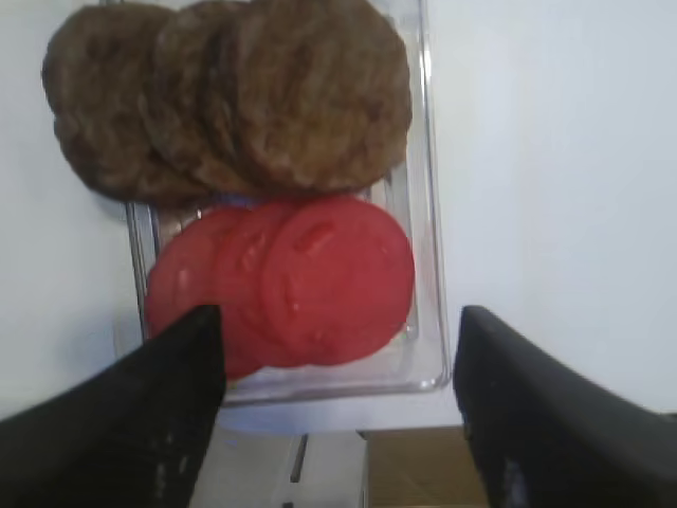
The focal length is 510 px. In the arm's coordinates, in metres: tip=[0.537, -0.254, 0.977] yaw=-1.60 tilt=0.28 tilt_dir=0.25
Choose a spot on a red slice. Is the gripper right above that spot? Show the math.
Red slice: at (336, 275)
Where the gripper would land: (359, 262)
Gap right in the image ≈ -0.010 m
Gap up in the image ≈ -0.006 m
Image right, in the arm's axes = (cos(yaw), sin(yaw)) = (cos(-1.60), sin(-1.60)) = (-0.029, -1.000)
Image up, in the arm's axes = (-sin(yaw), cos(yaw)) = (1.000, -0.029)
Move = gap right × image right + gap up × image up = -0.010 × (-0.029, -1.000) + (-0.006) × (1.000, -0.029) = (-0.006, 0.010) m
Target = tip + move = (0.537, -0.254) + (-0.006, 0.010) = (0.531, -0.244) m
Distance to move = √((-0.006)² + 0.010²) = 0.012 m
Lined up (within 0.02 m)? 0.012 < 0.02, so yes
